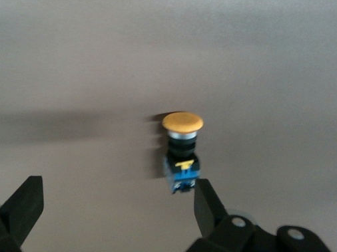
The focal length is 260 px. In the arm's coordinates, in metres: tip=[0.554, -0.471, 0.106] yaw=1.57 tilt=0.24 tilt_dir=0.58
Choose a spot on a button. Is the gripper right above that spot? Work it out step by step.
Button: at (181, 153)
Where the gripper would land: (110, 125)
Gap right in the image ~ 0.067 m
Gap up in the image ~ -0.021 m
Image right, in the arm's axes = (cos(yaw), sin(yaw)) = (cos(1.57), sin(1.57)) = (0.001, 1.000)
Image up, in the arm's axes = (-sin(yaw), cos(yaw)) = (-1.000, 0.001)
Move = gap right * image right + gap up * image up = 0.067 * (0.001, 1.000) + (-0.021) * (-1.000, 0.001) = (0.021, 0.067) m
New position = tip + move = (0.554, -0.471) + (0.021, 0.067) = (0.575, -0.404) m
Distance to move = sqrt(0.021**2 + 0.067**2) = 0.070 m
Lined up (within 0.02 m)? 0.070 >= 0.02, so no
